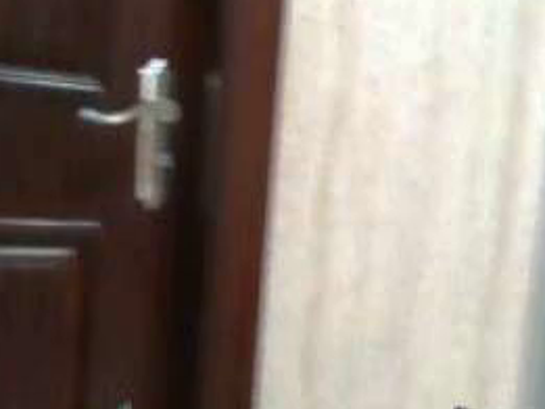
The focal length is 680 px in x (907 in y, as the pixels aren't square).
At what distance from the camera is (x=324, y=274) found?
0.95 m

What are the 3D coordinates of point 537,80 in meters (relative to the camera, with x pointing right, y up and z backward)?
(0.417, 0.147, -1.084)

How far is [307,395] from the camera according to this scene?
96.2cm

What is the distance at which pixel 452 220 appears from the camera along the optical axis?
1.04 metres

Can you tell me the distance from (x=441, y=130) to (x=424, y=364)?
10.46 inches

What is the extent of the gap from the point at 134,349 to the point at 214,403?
0.14 m

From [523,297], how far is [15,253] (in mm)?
776

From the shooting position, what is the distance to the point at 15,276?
0.87m

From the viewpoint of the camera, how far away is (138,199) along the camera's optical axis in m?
0.92

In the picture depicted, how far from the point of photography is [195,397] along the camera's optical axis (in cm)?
89.0

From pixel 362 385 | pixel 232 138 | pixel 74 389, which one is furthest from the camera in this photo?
pixel 362 385

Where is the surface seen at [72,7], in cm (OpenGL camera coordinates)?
(-25.5, 18.8, -86.1)

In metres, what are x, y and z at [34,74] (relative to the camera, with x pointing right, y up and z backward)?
(-0.299, 0.123, -0.851)

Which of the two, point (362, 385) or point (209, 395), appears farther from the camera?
point (362, 385)

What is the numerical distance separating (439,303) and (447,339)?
0.05m

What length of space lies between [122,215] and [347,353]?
1.148 ft

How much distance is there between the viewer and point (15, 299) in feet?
2.86

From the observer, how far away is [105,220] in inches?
35.78

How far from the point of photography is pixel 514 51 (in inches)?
41.63

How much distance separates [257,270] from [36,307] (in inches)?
11.48

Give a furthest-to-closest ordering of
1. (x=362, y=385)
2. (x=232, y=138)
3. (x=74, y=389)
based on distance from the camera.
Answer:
1. (x=362, y=385)
2. (x=74, y=389)
3. (x=232, y=138)

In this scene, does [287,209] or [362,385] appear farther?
[362,385]
